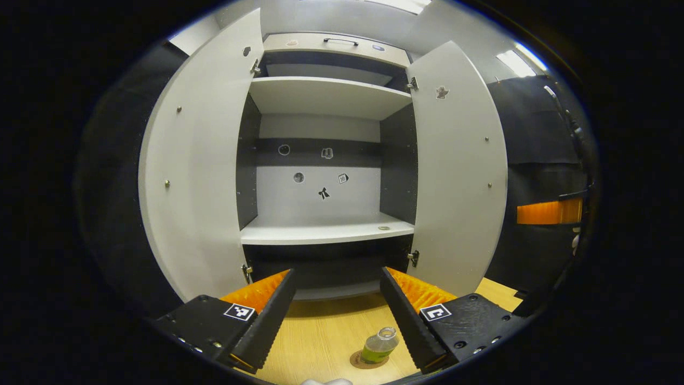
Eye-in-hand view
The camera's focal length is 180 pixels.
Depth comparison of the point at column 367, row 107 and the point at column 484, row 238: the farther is the point at column 367, row 107.
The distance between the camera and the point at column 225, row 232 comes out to 277 mm.
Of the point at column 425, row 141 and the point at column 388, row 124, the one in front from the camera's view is the point at column 425, row 141.
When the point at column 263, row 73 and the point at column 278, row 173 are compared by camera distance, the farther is the point at column 278, row 173.
